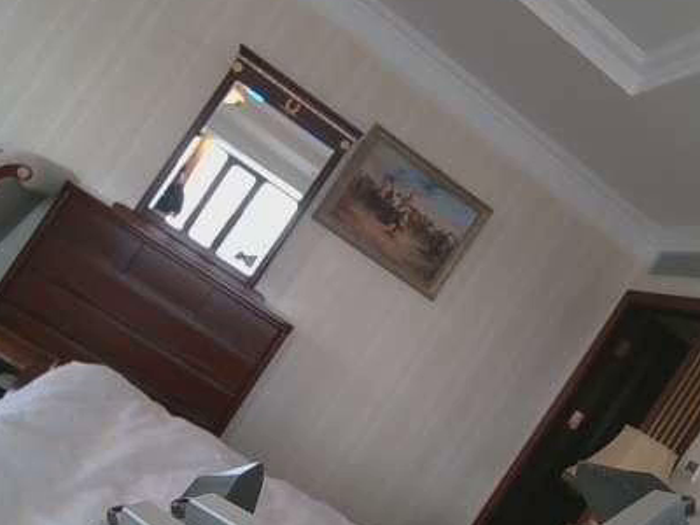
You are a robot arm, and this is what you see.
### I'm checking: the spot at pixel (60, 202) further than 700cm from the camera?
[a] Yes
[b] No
[b]

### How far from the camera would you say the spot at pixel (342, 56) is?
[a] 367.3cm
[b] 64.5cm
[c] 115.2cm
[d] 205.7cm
[a]

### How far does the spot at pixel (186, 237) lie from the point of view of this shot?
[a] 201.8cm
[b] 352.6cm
[b]

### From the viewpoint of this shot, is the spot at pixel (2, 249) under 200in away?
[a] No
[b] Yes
[b]

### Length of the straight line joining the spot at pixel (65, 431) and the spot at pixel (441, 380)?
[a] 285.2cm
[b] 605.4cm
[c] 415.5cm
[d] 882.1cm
[a]

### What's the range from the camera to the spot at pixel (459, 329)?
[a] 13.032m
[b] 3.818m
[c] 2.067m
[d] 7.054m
[b]

